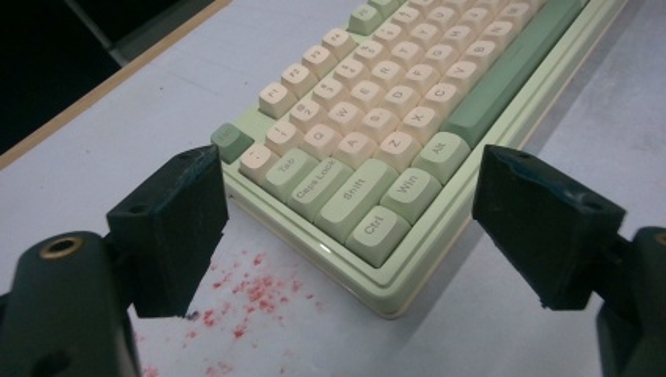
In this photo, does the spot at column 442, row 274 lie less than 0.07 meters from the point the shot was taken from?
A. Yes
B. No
B.
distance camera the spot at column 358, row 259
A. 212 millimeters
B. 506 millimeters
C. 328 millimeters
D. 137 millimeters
D.
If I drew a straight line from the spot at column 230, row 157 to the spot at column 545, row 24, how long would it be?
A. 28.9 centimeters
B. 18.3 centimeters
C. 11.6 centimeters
B.
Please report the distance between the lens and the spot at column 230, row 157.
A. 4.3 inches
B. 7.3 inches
B.
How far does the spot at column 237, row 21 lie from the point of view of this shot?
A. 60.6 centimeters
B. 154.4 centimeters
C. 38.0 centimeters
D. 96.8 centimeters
C.
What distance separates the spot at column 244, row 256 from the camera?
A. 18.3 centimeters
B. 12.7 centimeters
A.
